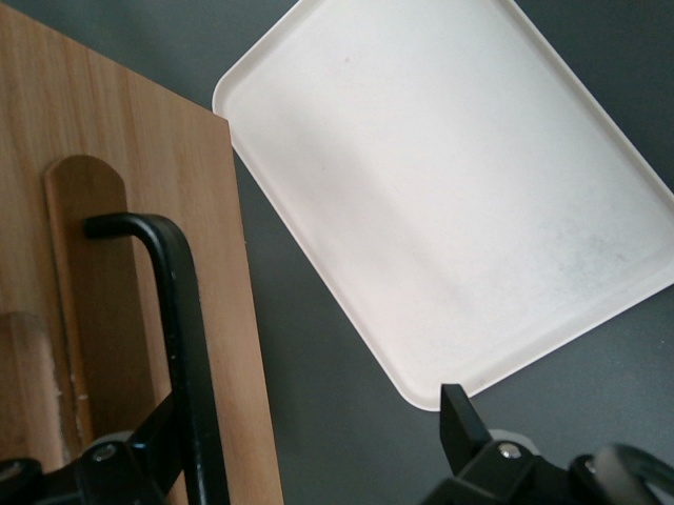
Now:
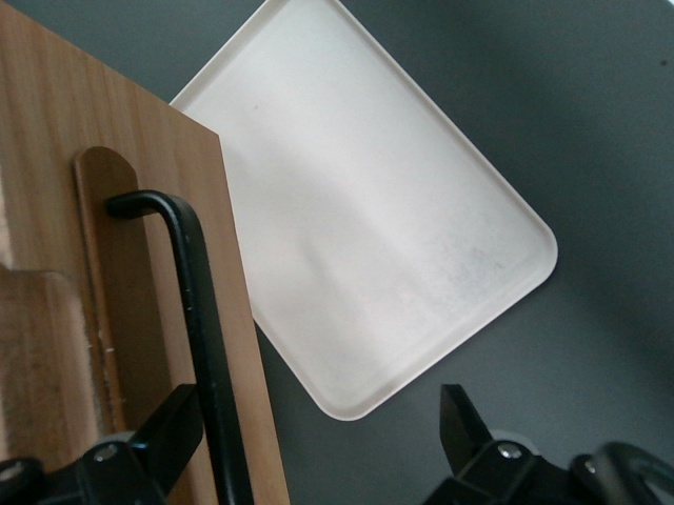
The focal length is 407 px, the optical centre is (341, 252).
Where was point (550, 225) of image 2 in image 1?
out of view
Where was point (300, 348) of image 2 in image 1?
[383, 331]
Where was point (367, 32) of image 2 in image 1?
out of view
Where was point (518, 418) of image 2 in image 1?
[626, 424]
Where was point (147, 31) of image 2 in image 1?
out of view
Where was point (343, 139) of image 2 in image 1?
[449, 103]
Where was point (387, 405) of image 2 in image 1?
[475, 398]
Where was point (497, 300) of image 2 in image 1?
[615, 295]
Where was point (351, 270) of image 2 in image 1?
[446, 251]
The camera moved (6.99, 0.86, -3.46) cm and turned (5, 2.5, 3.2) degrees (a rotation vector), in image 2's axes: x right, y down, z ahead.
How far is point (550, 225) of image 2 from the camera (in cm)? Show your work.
Same point in image 1: out of view, so can't triangulate
Estimated depth: about 35.6 cm
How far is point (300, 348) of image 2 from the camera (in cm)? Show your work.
Same point in image 1: (383, 331)
Lens distortion: small
Corrected for the turn = (383, 331) rotated by (-5, -2.5, -3.2) degrees = (371, 366)
Shift in x = 371 - 300 = 71 px
Pixels from centre = 371 - 341 = 30 px
Depth = (focal length * move right - pixels from centre * move ahead) / shift = (407 * 6.99 - 30 * (-3.46)) / 71 = (2844.93 - (-103.8)) / 71 = 2948.73 / 71 = 41.5 cm
